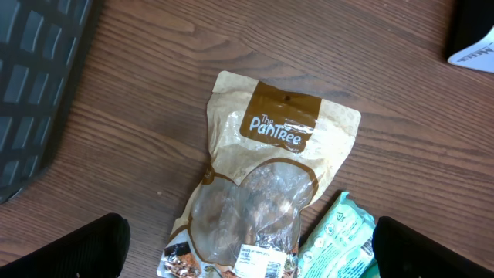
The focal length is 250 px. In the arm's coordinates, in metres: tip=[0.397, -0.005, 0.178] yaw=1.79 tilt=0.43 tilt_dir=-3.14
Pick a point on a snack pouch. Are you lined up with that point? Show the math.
Snack pouch: pixel (282, 132)
Spot straight below the gripper: (232, 168)
Error right in the image ≈ 0.049 m
Error up in the image ≈ 0.035 m
Image right, in the arm's axes = (cos(yaw), sin(yaw)) = (cos(1.79), sin(1.79)) = (-0.217, 0.976)
Image up, in the arm's axes = (-sin(yaw), cos(yaw)) = (-0.976, -0.217)
Move = error right · image right + error up · image up = 0.049 · (-0.217, 0.976) + 0.035 · (-0.976, -0.217) = (-0.045, 0.040) m
New position = tip + move = (0.397, -0.005) + (-0.045, 0.040) = (0.352, 0.035) m
Length of the move = √((-0.045)² + 0.040²) = 0.060 m
Lined up (within 0.02 m)? 0.060 ≥ 0.02, so no
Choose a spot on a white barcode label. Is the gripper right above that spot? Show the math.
White barcode label: pixel (259, 261)
Spot straight below the gripper: (232, 168)
Error right in the image ≈ 0.027 m
Error up in the image ≈ -0.093 m
Image right, in the arm's axes = (cos(yaw), sin(yaw)) = (cos(1.79), sin(1.79)) = (-0.217, 0.976)
Image up, in the arm's axes = (-sin(yaw), cos(yaw)) = (-0.976, -0.217)
Move = error right · image right + error up · image up = 0.027 · (-0.217, 0.976) + (-0.093) · (-0.976, -0.217) = (0.085, 0.047) m
New position = tip + move = (0.397, -0.005) + (0.085, 0.047) = (0.482, 0.042) m
Length of the move = √(0.085² + 0.047²) = 0.097 m
Lined up (within 0.02 m)? 0.097 ≥ 0.02, so no
